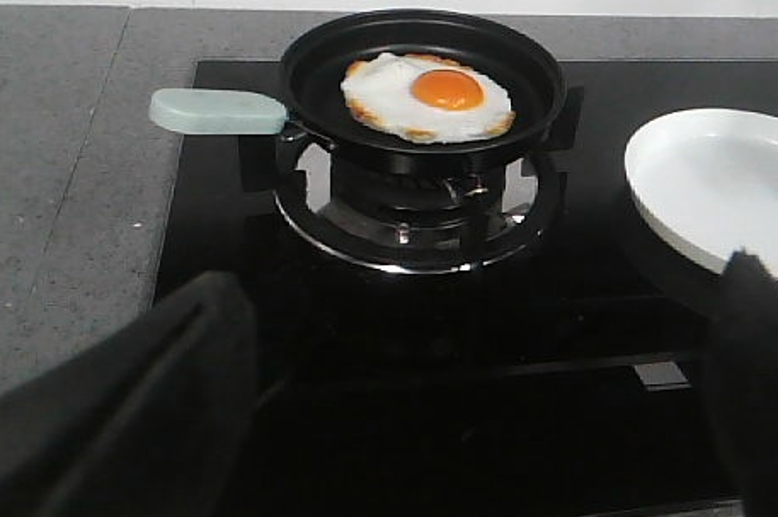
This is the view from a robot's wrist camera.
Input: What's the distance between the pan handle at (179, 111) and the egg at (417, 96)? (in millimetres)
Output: Approximately 149 millimetres.
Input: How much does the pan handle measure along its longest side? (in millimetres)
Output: Approximately 62 millimetres.
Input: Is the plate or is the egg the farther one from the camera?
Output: The plate.
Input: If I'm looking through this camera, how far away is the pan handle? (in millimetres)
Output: Approximately 367 millimetres.
